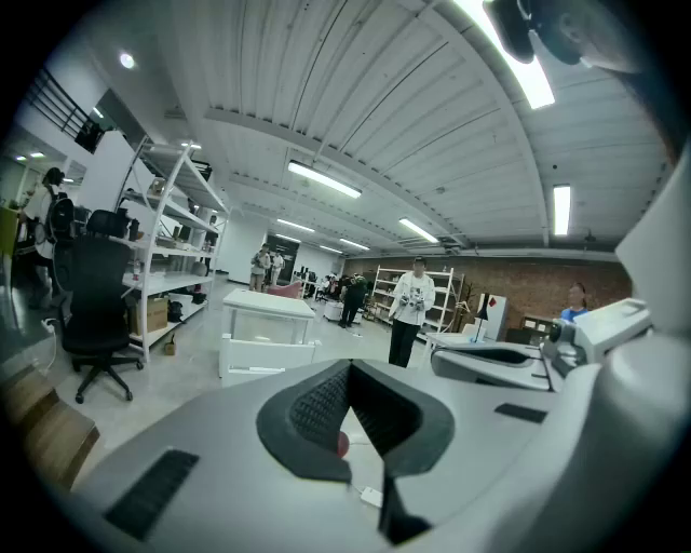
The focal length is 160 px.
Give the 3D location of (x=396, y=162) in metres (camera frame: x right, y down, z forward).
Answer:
(0.738, -1.693, 2.030)

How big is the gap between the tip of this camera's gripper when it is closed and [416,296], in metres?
2.134

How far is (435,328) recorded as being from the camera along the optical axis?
4109 millimetres

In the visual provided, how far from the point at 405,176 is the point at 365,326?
12.446 ft

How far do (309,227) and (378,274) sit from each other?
9.714 feet

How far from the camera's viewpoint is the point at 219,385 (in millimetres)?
1090

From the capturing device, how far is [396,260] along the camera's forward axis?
5553mm

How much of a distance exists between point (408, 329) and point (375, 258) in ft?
14.101

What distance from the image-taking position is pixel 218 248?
260.3cm

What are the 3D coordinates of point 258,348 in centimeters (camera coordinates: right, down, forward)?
(-31.8, 25.6, 51.9)

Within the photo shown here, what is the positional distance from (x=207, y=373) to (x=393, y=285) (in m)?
5.275

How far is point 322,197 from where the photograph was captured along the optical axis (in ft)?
12.060

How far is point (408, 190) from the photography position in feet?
8.553

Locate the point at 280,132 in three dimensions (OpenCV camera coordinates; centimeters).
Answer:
(-87.5, -192.9, 162.8)

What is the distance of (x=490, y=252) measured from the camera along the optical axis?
3018 mm

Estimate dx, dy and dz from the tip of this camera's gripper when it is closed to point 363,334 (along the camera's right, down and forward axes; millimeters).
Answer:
(401, 1315, 3685)

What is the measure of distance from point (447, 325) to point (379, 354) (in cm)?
225.5

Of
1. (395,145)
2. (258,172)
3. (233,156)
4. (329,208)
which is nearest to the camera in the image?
(395,145)

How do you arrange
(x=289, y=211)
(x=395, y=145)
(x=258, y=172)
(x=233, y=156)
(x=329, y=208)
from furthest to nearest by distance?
(x=289, y=211), (x=329, y=208), (x=258, y=172), (x=233, y=156), (x=395, y=145)

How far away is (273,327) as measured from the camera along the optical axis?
9.342 ft

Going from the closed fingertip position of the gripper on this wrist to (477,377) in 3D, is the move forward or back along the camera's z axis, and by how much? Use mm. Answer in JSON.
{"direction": "back", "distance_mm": 20}

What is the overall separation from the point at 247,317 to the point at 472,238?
5537mm

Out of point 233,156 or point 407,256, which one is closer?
point 233,156

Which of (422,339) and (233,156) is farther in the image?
(422,339)

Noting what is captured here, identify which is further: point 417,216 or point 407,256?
point 407,256

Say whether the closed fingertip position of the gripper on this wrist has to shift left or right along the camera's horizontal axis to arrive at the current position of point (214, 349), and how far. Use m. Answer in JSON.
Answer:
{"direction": "left", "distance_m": 1.612}

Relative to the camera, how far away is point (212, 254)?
245.1cm
